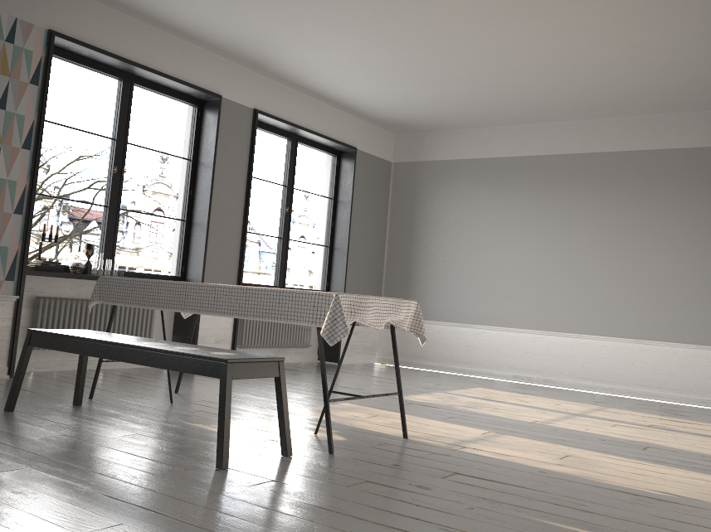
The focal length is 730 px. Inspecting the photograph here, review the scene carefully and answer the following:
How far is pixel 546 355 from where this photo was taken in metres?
8.25

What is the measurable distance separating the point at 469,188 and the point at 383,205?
46.0 inches

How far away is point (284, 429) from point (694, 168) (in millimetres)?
5849

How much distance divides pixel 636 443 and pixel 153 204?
142 feet

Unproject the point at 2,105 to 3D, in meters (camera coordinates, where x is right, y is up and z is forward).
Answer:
(-2.55, 1.16, 5.28)

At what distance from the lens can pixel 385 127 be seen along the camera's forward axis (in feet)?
30.5

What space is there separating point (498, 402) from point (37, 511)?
4513 millimetres

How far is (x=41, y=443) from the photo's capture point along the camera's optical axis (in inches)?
132

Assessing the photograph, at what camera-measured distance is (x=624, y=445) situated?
4.57 meters

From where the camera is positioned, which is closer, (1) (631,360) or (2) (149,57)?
(2) (149,57)

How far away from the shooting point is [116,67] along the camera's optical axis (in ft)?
20.5

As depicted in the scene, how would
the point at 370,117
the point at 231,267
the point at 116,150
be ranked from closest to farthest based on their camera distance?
the point at 116,150
the point at 231,267
the point at 370,117

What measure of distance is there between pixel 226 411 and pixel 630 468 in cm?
214

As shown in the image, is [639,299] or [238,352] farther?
[639,299]

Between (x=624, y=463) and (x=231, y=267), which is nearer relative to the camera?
(x=624, y=463)

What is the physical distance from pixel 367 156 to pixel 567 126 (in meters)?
2.43

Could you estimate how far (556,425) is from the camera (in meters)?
5.19

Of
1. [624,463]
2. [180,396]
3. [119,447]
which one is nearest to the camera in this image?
[119,447]

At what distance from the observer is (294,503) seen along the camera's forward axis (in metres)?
2.71

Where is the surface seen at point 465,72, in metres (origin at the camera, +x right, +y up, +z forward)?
(1.05, 1.84, 6.89)

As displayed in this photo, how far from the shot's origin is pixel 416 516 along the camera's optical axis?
2663 mm

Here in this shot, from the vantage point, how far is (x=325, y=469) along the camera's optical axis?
3287 millimetres

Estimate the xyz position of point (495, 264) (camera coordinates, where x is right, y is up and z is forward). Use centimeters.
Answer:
(166, 2, 869)
